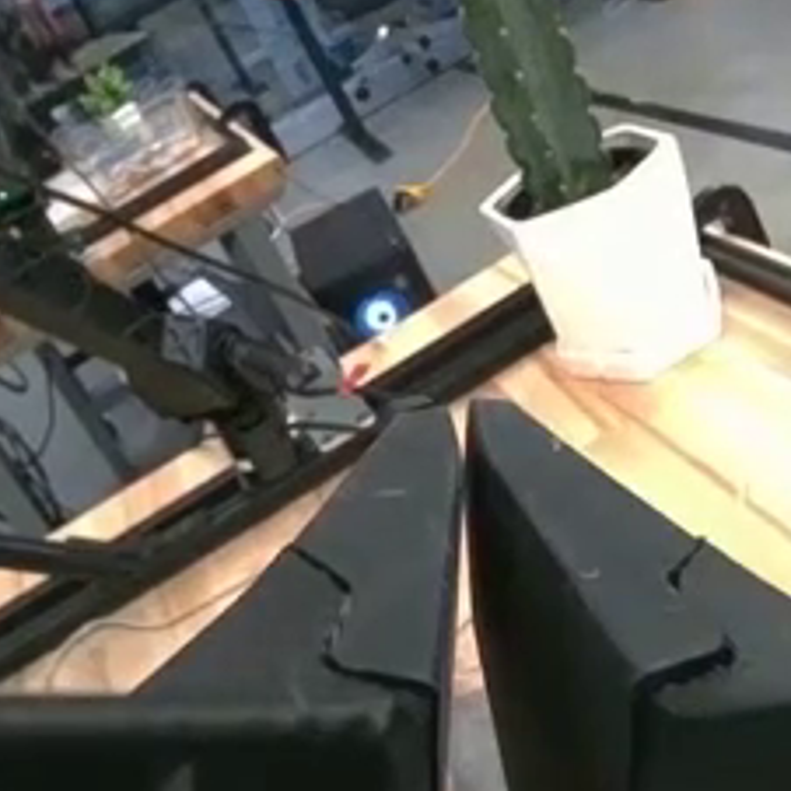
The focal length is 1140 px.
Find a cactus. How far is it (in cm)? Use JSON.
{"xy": [512, 26], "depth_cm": 73.1}
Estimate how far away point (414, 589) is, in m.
0.069
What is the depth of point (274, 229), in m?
2.098
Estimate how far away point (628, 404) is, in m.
0.778
